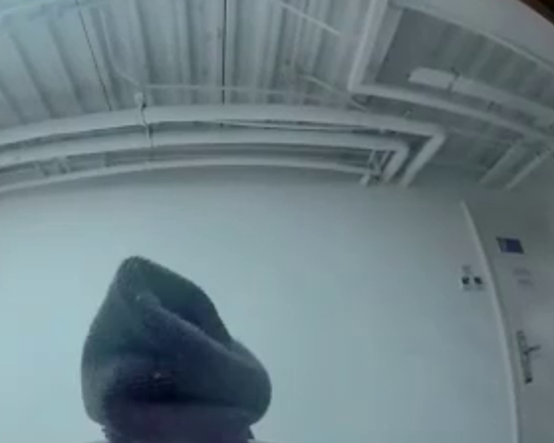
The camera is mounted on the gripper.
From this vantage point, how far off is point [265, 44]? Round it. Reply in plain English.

Maybe 164cm.

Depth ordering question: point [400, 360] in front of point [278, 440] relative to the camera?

no

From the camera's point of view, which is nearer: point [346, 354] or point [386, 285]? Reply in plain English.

Closer: point [346, 354]

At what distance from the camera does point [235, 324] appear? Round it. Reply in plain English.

Close to 142cm.

